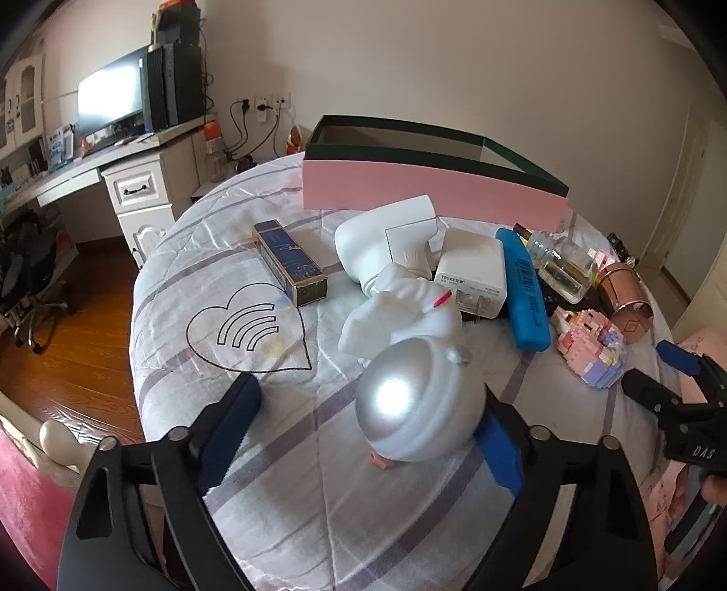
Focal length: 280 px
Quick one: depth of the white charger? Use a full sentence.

The white charger sits 5.1 in from the camera.

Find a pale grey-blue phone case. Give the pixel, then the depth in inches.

This photo doesn't show any pale grey-blue phone case.

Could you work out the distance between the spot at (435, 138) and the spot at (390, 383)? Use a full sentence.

The direct distance between the spot at (435, 138) and the spot at (390, 383) works out to 17.3 in.

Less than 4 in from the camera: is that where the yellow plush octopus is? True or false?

I can't tell, because I don't see any yellow plush octopus.

